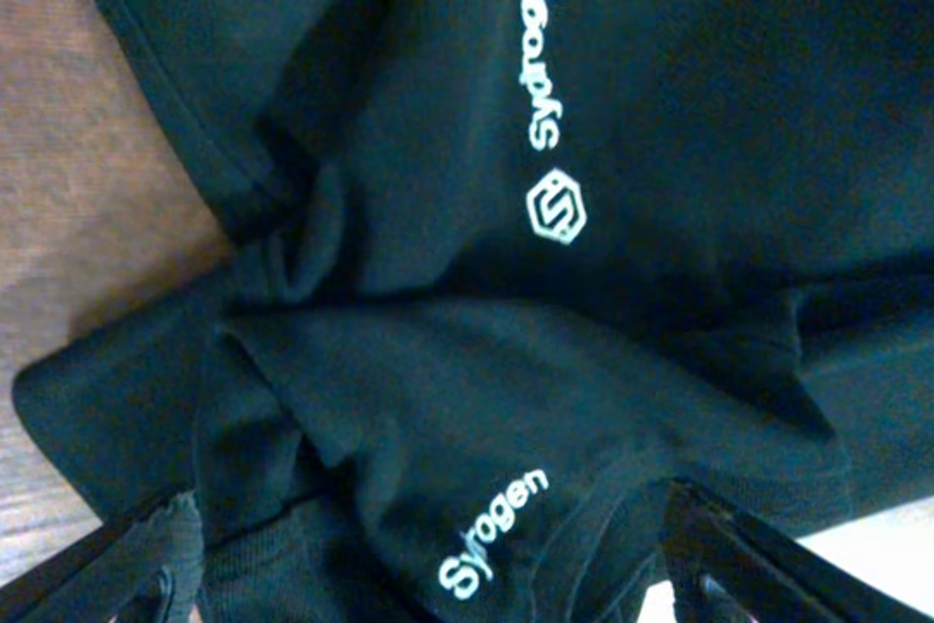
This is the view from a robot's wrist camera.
Depth of the garment @ (604, 277) from the viewer, in cm? Answer: 19.7 centimetres from the camera.
How far to the side of the end effector does the garment @ (604, 277) lie, in cm? Answer: 5.9 centimetres to the right, more or less.
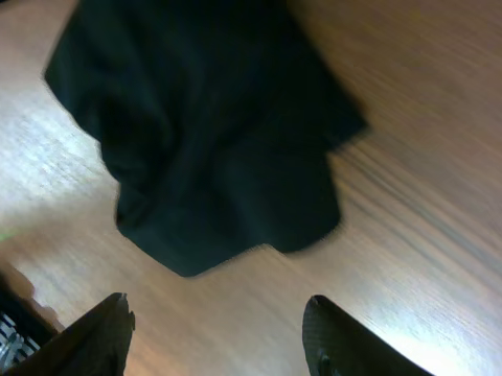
Depth of the black cloth @ (192, 81) from the viewer, in cm? Answer: 24.1 centimetres from the camera.
How far to the side of the end effector does the black cloth @ (192, 81) lie, in cm? Answer: 1.8 centimetres to the left, more or less.
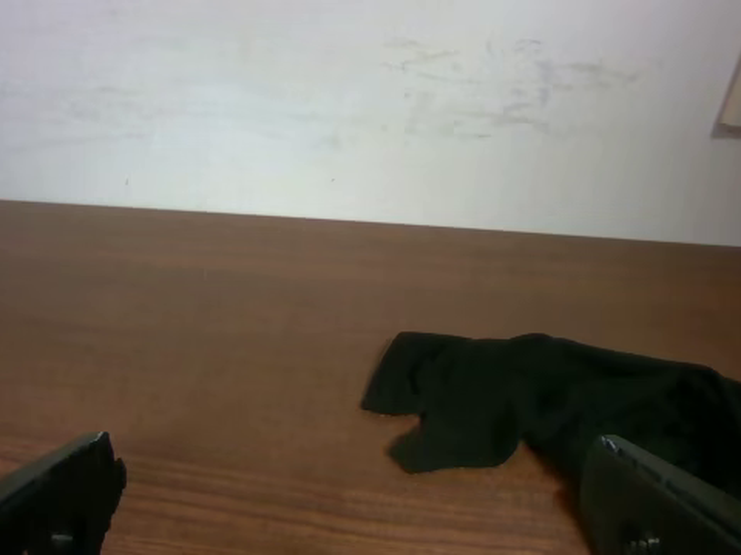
Depth of the black cloth @ (534, 387) from the viewer, in cm? Answer: 34.5 centimetres from the camera.
How far to the side of the end effector does the black cloth @ (534, 387) lie, in cm? Answer: 12.6 centimetres to the right, more or less.
